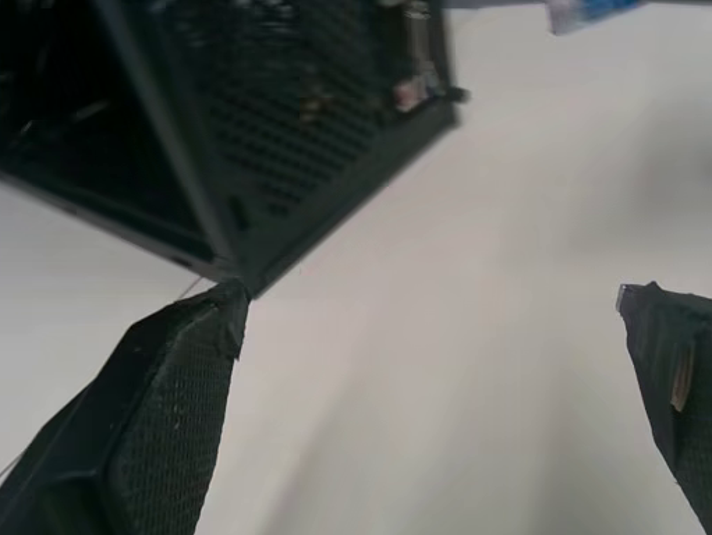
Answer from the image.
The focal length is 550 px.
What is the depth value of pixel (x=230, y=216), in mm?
234 mm
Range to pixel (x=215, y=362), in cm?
8.8 cm
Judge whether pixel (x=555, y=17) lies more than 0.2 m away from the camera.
no
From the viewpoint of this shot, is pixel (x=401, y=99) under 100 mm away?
no
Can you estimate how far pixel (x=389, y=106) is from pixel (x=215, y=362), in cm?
22.6 cm
